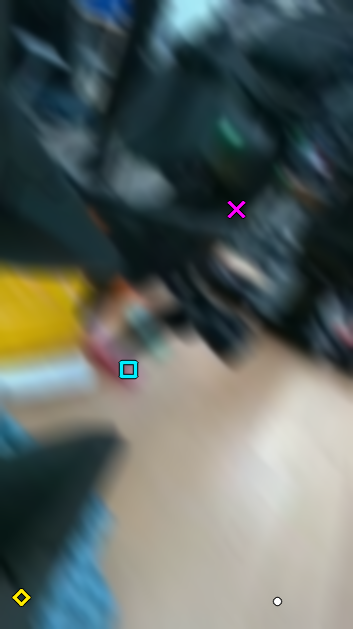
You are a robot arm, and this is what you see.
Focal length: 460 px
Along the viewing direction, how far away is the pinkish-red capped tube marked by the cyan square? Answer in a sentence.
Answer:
In camera coordinates, the pinkish-red capped tube marked by the cyan square has a depth of 0.43 m.
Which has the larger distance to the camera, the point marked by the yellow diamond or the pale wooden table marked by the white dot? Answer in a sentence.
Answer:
Of the point marked by the yellow diamond and the pale wooden table marked by the white dot, the one farther from the camera is the pale wooden table marked by the white dot.
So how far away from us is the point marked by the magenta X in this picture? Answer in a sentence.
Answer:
The distance between the lens and the point marked by the magenta X is 0.32 m.
